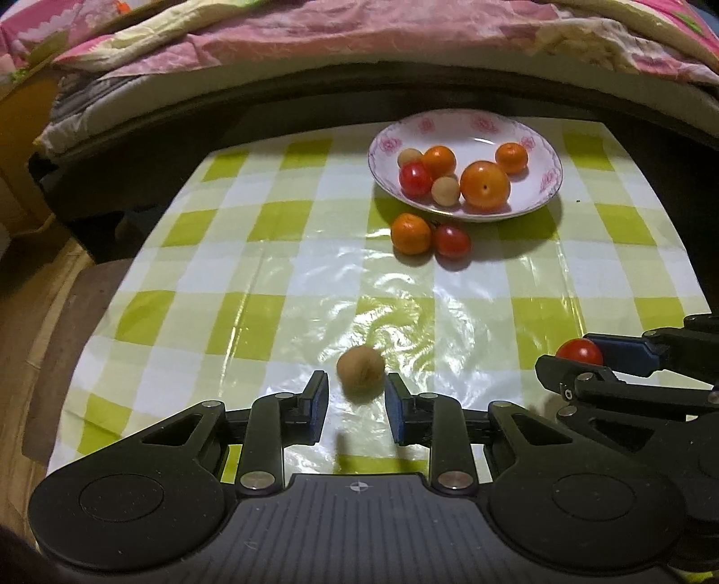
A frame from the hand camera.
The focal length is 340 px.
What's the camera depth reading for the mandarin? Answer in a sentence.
The estimated depth of the mandarin from the camera is 24.8 centimetres.
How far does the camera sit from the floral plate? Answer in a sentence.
The floral plate appears at a camera distance of 26.0 centimetres.
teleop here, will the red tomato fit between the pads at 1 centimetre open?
no
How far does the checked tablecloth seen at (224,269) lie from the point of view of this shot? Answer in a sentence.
The checked tablecloth sits 28.6 centimetres from the camera.
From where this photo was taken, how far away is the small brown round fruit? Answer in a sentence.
The scene depth at the small brown round fruit is 19.0 centimetres.
